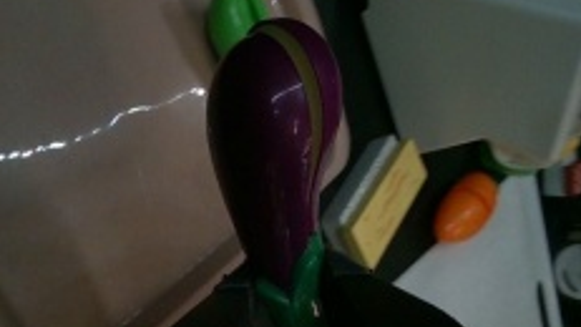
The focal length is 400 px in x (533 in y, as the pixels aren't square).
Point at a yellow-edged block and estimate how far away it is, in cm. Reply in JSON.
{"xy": [378, 202], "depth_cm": 24.4}
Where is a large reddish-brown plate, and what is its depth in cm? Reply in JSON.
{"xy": [71, 159], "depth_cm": 18.0}
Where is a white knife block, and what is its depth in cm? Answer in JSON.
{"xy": [474, 46], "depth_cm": 23.5}
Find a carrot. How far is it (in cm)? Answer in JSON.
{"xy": [469, 205], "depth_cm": 30.8}
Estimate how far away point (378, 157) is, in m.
0.261
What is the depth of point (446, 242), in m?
0.306
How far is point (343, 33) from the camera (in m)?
0.278
